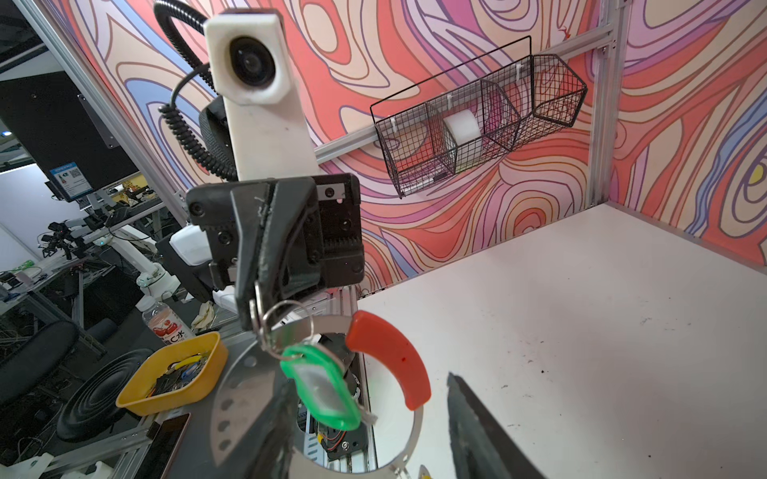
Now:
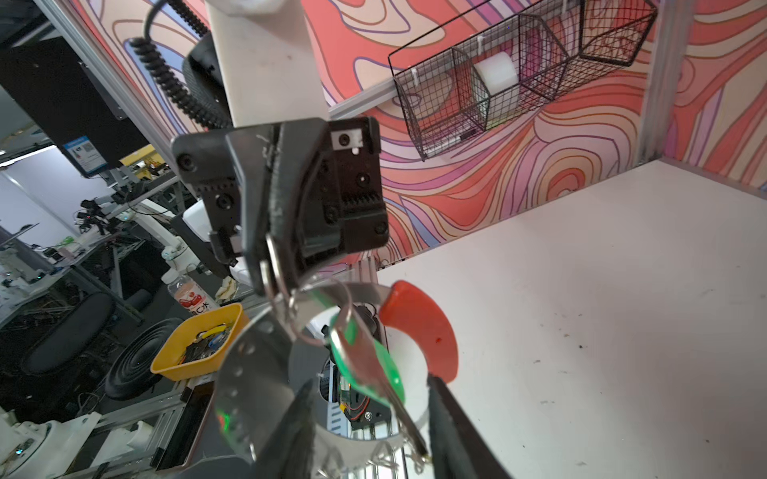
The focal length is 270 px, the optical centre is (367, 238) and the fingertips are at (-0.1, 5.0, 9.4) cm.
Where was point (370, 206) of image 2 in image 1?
[350, 248]
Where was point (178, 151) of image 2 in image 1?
[191, 199]
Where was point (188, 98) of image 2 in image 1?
[201, 150]
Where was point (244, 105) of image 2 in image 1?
[247, 161]
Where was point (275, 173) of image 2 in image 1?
[266, 231]
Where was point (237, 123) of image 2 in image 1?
[241, 177]
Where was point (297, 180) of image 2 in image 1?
[283, 237]
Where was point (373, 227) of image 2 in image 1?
[350, 266]
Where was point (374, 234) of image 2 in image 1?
[351, 272]
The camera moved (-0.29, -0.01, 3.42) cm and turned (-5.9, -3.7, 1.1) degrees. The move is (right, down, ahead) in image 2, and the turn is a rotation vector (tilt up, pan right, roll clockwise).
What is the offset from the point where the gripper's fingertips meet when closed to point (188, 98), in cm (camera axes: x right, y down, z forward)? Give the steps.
Same point in image 1: (201, 150)
Lens distortion: small
Without the rotation = (201, 150) rotated by (5.9, 3.7, -1.1) degrees = (216, 125)
Disparity in x = 216 - 188 = 28 px
Pixels from centre = 216 - 367 = -151 px
Depth = (focal length * move right - pixels from centre * move ahead) / disparity = (270 * (-0.29) - (-151) * 3.42) / 28 = (-78.3 - (-516.42)) / 28 = 438.12 / 28 = 15.6 cm
Right of the camera ≈ -10.3 cm
Down from the camera ≈ -7.7 cm
Offset = (right, down, depth) - fingertips = (-10.3, -7.7, 15.6) - (-0.1, 5.0, 9.4) = (-10.2, -12.7, 6.2) cm
Between the fingers? no
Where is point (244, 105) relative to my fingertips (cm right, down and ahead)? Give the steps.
Same point in image 1: (247, 161)
Lens distortion: small, but non-square pixels can throw off triangulation
Depth ≈ 13.6 cm
Right of the camera ≈ -6.2 cm
Down from the camera ≈ -6.3 cm
Offset = (right, down, depth) - fingertips = (-6.2, -6.3, 13.6) - (-0.1, 5.0, 9.4) = (-6.1, -11.3, 4.2) cm
Between the fingers? no
